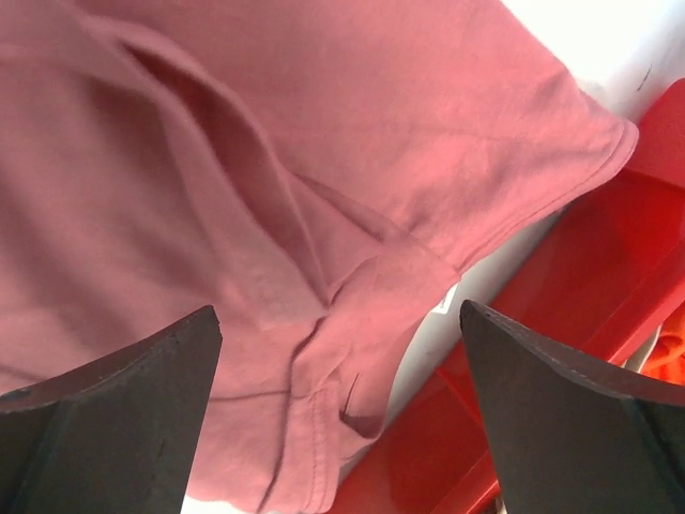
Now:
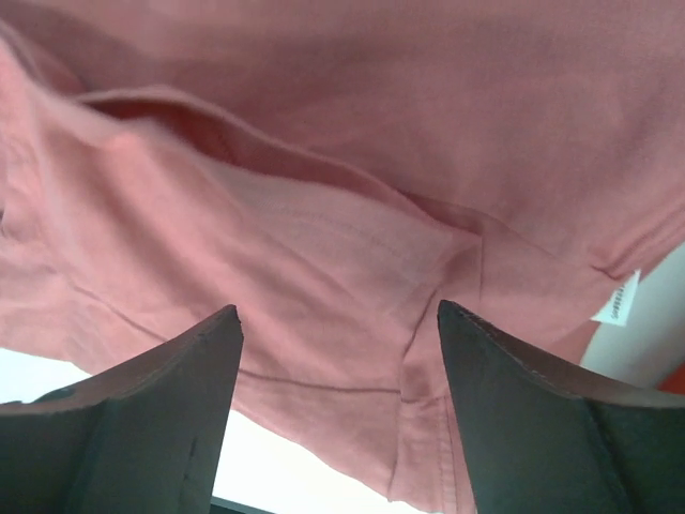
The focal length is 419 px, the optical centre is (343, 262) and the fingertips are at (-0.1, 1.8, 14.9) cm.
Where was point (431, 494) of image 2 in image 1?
[305, 489]
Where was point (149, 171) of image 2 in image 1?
[64, 109]
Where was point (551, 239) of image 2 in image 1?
[441, 245]
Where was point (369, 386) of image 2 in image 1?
[256, 390]
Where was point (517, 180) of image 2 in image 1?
[423, 199]
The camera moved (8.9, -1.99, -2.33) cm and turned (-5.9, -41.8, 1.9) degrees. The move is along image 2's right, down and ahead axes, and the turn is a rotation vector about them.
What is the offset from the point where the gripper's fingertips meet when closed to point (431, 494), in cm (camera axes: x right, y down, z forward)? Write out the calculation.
Match in image 1: (305, 489)
Lens distortion: small
With the camera's turn undone = (305, 489) rotated by (5.9, 41.8, -1.9) degrees = (656, 476)
Disparity in x = 656 - 431 = 225 px
Pixels from centre = 656 - 343 = 313 px
Depth = (focal length · move right - pixels from centre · move ahead) / disparity = (419 · 8.9 - 313 · (-2.33)) / 225 = (3729.1 - (-729.29)) / 225 = 4458.39 / 225 = 19.8 cm
Right of the camera = (x - centre x) · depth / focal length = (431 - 343) · 19.8 / 419 = 4.2 cm
Down from the camera = (y - centre y) · depth / focal length = (494 - 262) · 19.8 / 419 = 11.0 cm
Offset = (right, down, depth) - fingertips = (4.2, 11.0, 19.8) - (-0.1, 1.8, 14.9) = (4.3, 9.2, 4.9) cm
Between the fingers? no
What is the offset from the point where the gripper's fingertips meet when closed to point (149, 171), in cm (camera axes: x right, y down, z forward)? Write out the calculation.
Match in image 1: (64, 109)
Lens distortion: small
With the camera's turn undone = (64, 109) rotated by (5.9, 41.8, -1.9) degrees = (395, 91)
Disparity in x = 395 - 149 = 246 px
Pixels from centre = 395 - 343 = 52 px
Depth = (focal length · move right - pixels from centre · move ahead) / disparity = (419 · 8.9 - 52 · (-2.33)) / 246 = (3729.1 - (-121.16)) / 246 = 3850.26 / 246 = 15.7 cm
Right of the camera = (x - centre x) · depth / focal length = (149 - 343) · 15.7 / 419 = -7.3 cm
Down from the camera = (y - centre y) · depth / focal length = (171 - 262) · 15.7 / 419 = -3.4 cm
Offset = (right, down, depth) - fingertips = (-7.3, -3.4, 15.7) - (-0.1, 1.8, 14.9) = (-7.2, -5.2, 0.8) cm
Between the fingers? no
